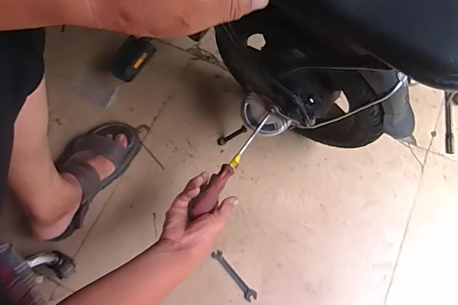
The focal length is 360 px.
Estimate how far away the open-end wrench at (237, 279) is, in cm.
71.8
